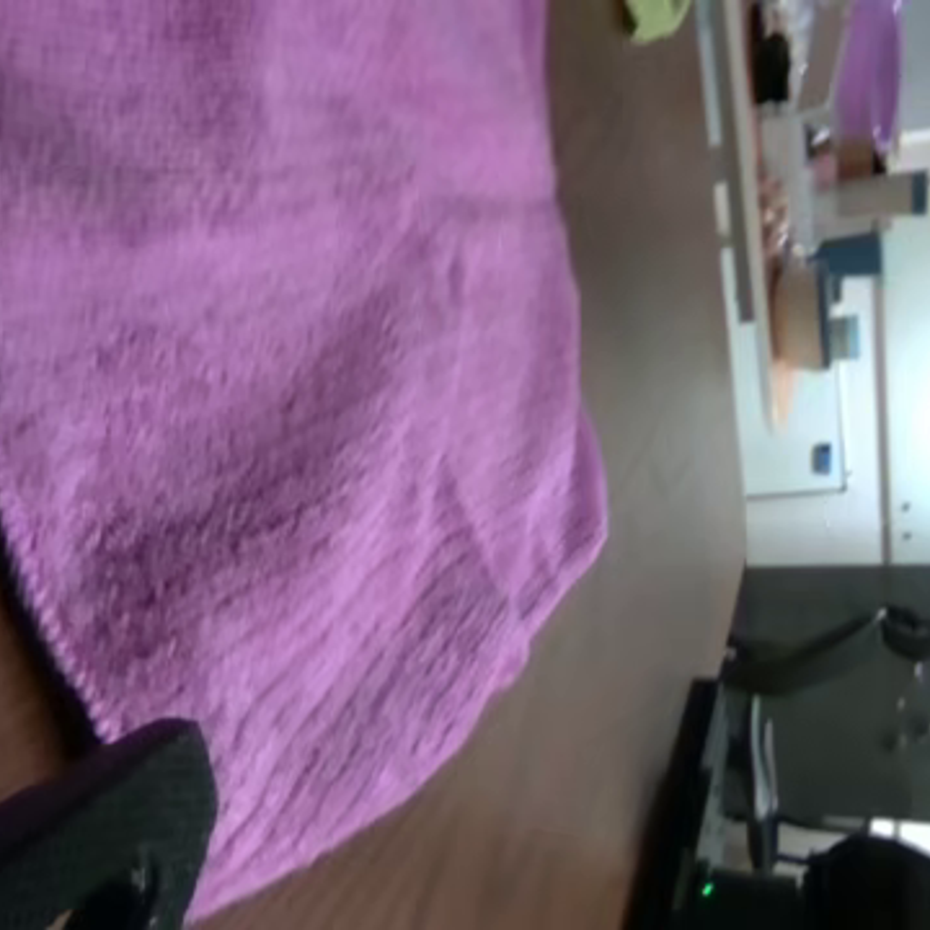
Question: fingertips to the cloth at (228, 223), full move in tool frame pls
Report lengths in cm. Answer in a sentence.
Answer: Head 7.6 cm left, 4.0 cm up and 11.3 cm forward.

